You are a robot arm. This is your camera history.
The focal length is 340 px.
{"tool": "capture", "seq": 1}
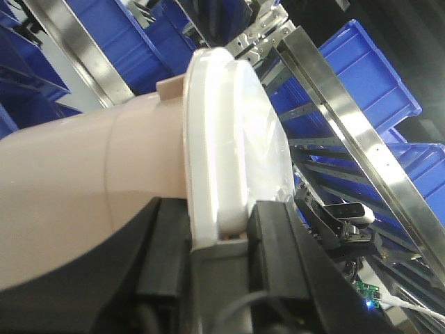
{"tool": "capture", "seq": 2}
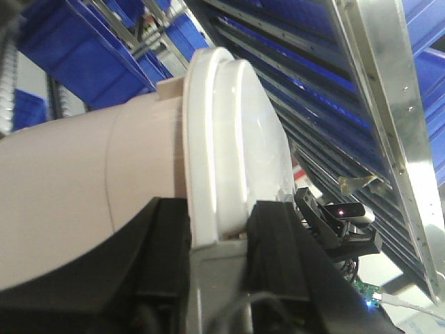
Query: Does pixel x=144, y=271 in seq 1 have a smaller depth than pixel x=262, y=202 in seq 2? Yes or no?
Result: yes
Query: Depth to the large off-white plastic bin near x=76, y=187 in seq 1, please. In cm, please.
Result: 14.7 cm
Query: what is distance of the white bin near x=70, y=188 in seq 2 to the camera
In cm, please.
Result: 15.4 cm
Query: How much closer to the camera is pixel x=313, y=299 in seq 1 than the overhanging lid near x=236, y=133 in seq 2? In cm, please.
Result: 5.7 cm
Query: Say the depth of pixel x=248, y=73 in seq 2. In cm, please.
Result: 15.2 cm
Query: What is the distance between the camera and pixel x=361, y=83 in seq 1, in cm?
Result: 106.9 cm
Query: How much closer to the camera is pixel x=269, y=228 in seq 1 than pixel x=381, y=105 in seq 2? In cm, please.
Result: 59.9 cm
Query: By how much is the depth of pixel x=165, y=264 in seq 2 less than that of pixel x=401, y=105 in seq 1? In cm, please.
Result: 101.0 cm
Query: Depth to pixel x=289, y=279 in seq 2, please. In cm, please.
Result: 7.9 cm
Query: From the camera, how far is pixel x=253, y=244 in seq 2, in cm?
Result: 9.8 cm
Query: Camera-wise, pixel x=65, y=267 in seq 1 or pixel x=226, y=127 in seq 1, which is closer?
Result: pixel x=65, y=267 in seq 1
